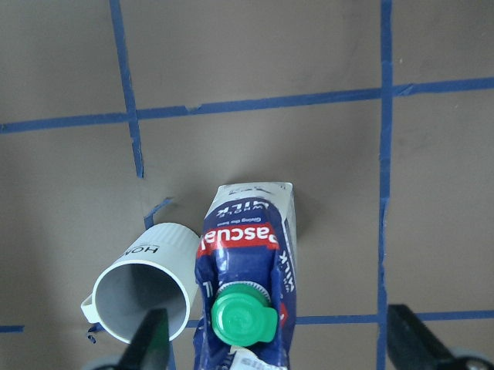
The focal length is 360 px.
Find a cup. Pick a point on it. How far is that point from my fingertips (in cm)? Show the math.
Where the fingertips would meet: pixel (274, 314), depth ~ 16.0 cm
Cup: pixel (151, 277), depth ~ 39.0 cm
Ahead = object depth - fingertip depth = 39.0 - 16.0 = 23.0 cm
Right of the fingertips ~ -11.7 cm
Down from the fingertips ~ 4.3 cm
Straight-line distance = sqrt(ahead**2 + right**2 + down**2) = sqrt(23.0**2 + (-11.7)**2 + 4.3**2) = 26.2 cm
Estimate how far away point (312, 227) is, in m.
0.37
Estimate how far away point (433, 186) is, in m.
0.35
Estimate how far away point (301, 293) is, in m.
0.39
